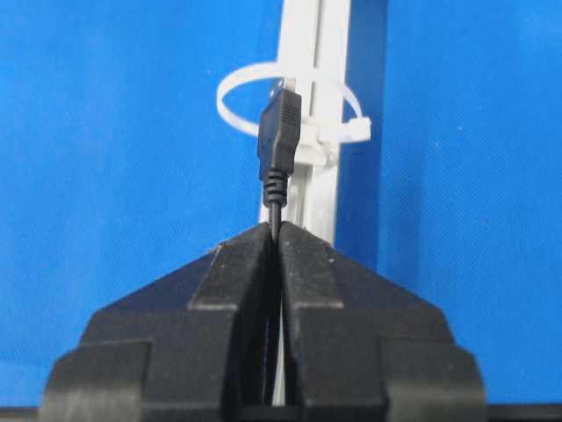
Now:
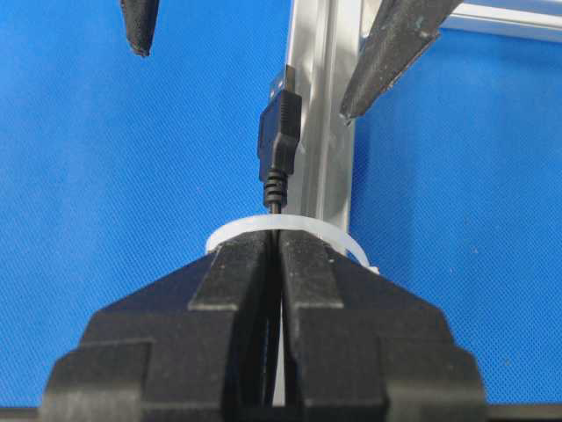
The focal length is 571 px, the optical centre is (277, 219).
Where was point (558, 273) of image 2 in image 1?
[535, 148]
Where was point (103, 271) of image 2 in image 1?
[125, 143]
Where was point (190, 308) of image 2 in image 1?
on the gripper
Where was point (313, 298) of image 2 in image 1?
on the gripper
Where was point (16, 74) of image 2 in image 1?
out of view
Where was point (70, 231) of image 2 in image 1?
[95, 109]
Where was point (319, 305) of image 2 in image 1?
on the gripper
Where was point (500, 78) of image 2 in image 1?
out of view
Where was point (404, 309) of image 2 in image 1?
on the gripper
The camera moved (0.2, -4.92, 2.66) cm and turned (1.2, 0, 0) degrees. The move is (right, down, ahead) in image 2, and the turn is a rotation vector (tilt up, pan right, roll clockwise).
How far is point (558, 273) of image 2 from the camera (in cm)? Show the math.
Match in image 1: (535, 148)
Lens distortion: small
With the camera's turn undone = (535, 148) rotated by (-1.2, 0, 0) degrees = (534, 160)
Disparity in y = 160 - 273 = -113 px
Pixels from centre = 160 - 219 = -59 px
Depth = (focal length * move down - pixels from centre * move ahead) / disparity = (571 * (-4.92) - (-59) * 2.66) / (-113) = (-2809.32 - (-156.94)) / (-113) = -2652.38 / (-113) = 23.5 cm
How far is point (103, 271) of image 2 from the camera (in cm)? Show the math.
Match in image 1: (125, 143)
Lens distortion: small
With the camera's turn undone = (125, 143) rotated by (-1.2, 0, 0) degrees = (125, 155)
Disparity in y = 155 - 271 = -116 px
Pixels from centre = 155 - 219 = -64 px
Depth = (focal length * move down - pixels from centre * move ahead) / disparity = (571 * (-4.92) - (-64) * 2.66) / (-116) = (-2809.32 - (-170.24)) / (-116) = -2639.08 / (-116) = 22.8 cm
